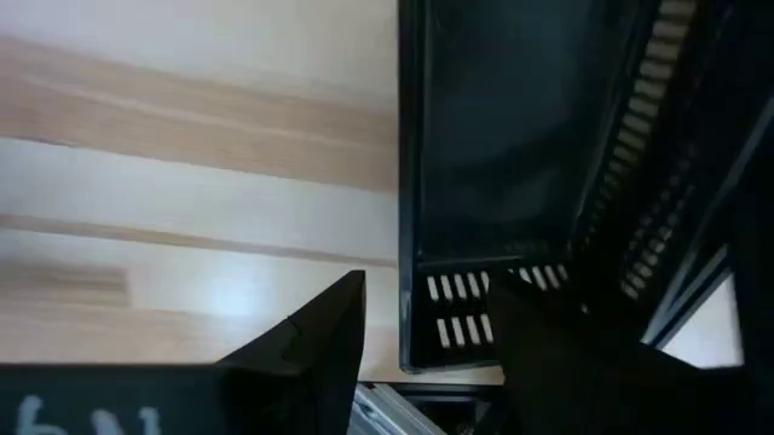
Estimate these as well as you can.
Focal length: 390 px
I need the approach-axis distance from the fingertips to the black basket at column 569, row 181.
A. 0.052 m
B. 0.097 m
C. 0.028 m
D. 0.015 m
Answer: B.
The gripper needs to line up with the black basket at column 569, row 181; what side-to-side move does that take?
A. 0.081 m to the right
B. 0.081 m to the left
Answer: A.
